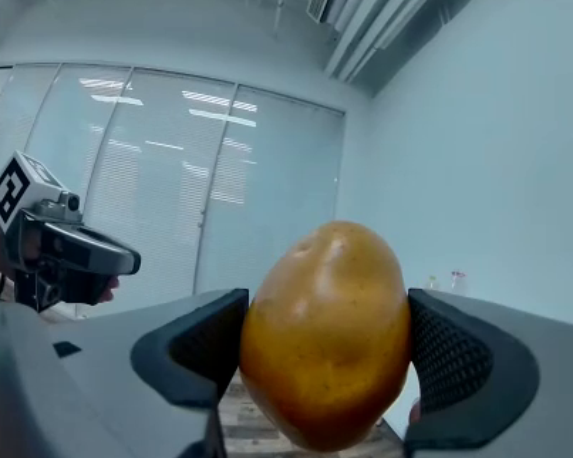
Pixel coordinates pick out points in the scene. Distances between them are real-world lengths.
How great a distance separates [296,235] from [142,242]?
135.0 cm

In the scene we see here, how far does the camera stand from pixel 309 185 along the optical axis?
6.468ft

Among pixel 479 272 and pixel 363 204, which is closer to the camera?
pixel 479 272

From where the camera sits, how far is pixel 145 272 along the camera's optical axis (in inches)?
71.17

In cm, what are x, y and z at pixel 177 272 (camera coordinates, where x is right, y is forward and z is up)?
(-93.9, 184.0, -38.7)

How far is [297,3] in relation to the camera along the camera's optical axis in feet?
5.796

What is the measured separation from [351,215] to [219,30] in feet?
8.216

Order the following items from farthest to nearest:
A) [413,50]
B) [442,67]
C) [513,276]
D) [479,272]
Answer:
[413,50] > [442,67] > [479,272] > [513,276]

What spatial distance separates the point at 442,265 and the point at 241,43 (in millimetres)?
2743

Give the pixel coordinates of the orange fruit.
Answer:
(324,333)

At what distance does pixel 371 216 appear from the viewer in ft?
5.986

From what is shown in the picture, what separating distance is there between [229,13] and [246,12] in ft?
0.678

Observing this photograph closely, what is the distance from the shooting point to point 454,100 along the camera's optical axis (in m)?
0.897

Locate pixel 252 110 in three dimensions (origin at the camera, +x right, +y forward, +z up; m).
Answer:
(-0.366, 1.885, 1.119)

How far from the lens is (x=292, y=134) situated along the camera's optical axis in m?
1.939

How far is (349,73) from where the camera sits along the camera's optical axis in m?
1.831

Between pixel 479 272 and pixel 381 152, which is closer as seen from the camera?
pixel 479 272

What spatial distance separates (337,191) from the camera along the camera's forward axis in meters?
1.991
